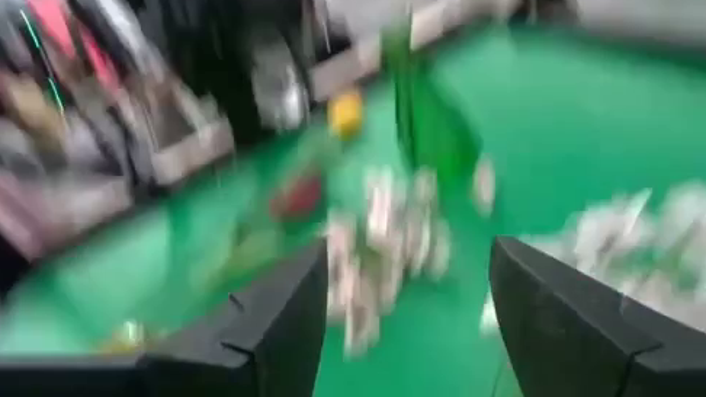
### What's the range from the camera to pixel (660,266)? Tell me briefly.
Approximately 23.3 cm.

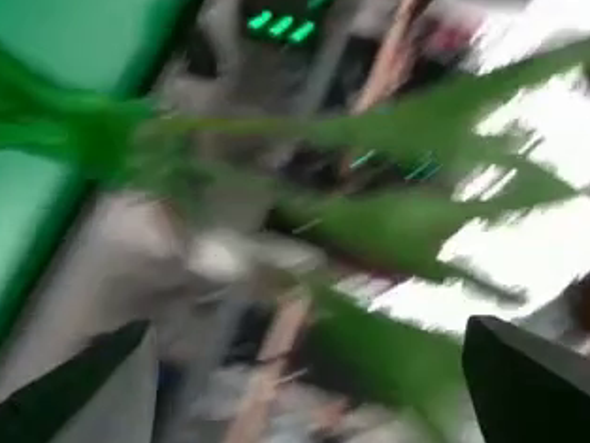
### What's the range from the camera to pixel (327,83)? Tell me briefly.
Approximately 333.0 cm.

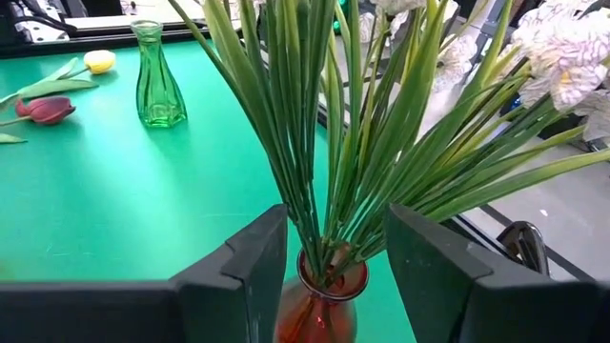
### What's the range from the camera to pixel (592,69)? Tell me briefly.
Approximately 10.2 cm.

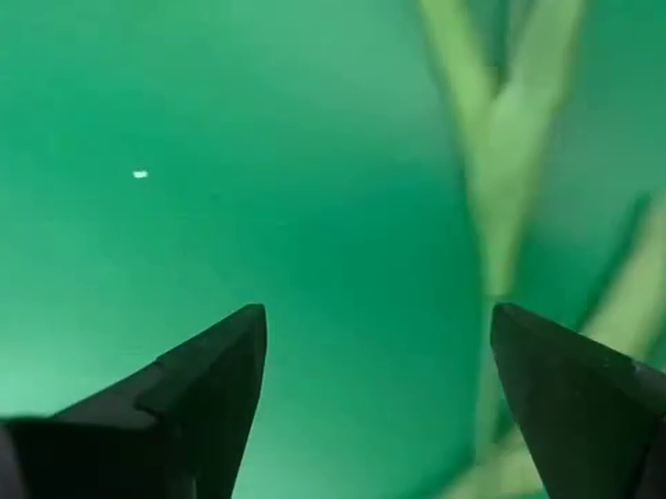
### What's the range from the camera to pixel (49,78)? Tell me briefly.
Approximately 17.7 cm.

